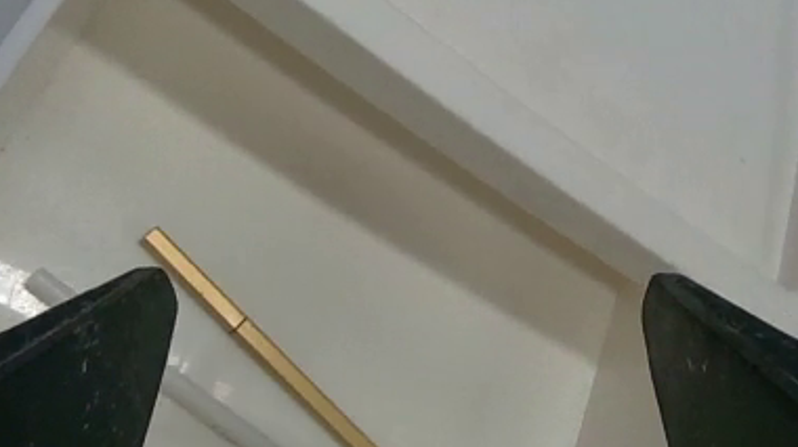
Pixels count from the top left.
Am I, at my fingertips, closer than 30 cm to the gold stick @ x=313, y=393?
A) Yes B) No
Answer:
A) Yes
